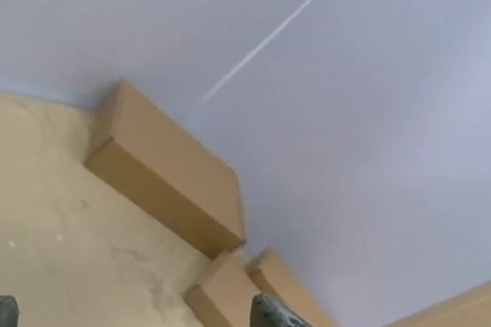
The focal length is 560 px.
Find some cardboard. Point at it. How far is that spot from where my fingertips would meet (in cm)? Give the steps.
Where the fingertips would meet: pixel (133, 308), depth ≈ 14.8 cm
Cardboard: pixel (143, 153), depth ≈ 77.6 cm
Forward = object depth − fingertip depth = 77.6 − 14.8 = 62.8 cm
Right of the fingertips ≈ -2.1 cm
Down from the fingertips ≈ -11.0 cm
Straight-line distance = √(forward² + right² + down²) = √(62.8² + (-2.1)² + (-11.0)²) = 63.8 cm
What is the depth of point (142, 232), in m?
0.772
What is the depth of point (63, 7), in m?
0.694
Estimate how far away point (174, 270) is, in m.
0.774
